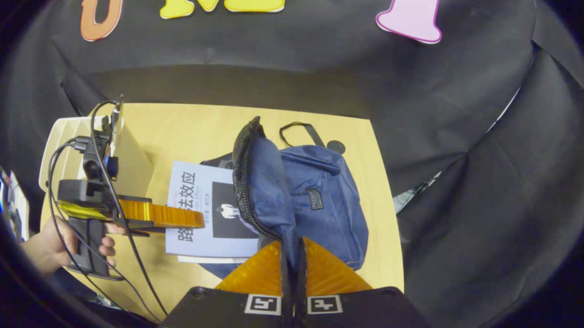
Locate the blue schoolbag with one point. <320, 203>
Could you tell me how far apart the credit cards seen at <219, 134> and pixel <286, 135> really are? credit cards not found
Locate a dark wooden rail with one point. no dark wooden rail in view
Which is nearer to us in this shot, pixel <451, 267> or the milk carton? no milk carton in view
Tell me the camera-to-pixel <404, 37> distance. 364mm
